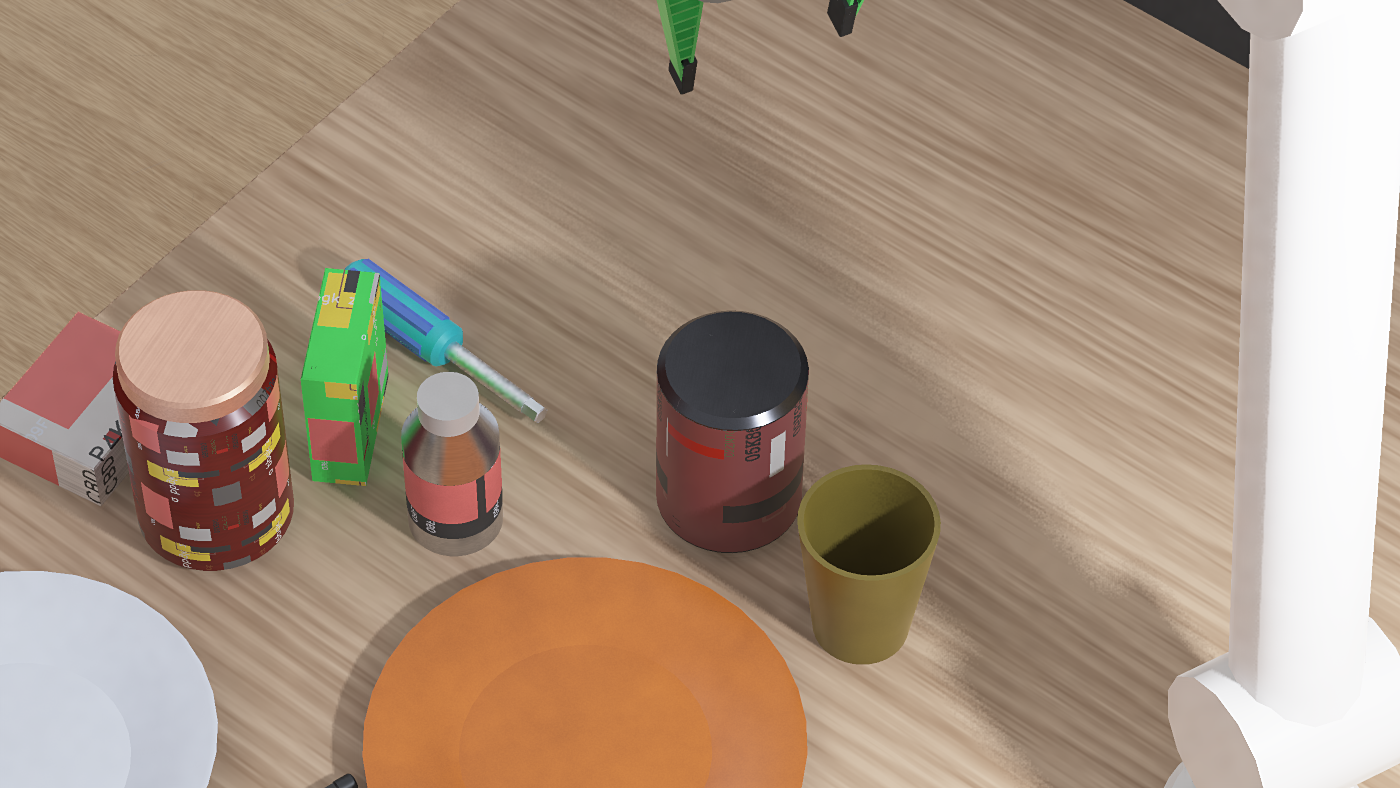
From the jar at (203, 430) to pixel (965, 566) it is 0.39 m.
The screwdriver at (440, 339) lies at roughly 1.92 m from the camera.
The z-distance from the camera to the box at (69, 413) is 1.88 m.
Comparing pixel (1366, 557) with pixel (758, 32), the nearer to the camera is pixel (1366, 557).
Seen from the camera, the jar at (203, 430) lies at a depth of 1.77 m.
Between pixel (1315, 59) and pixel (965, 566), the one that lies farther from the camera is pixel (965, 566).
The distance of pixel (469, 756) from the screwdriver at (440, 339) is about 0.24 m.
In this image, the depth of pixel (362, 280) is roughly 1.87 m.
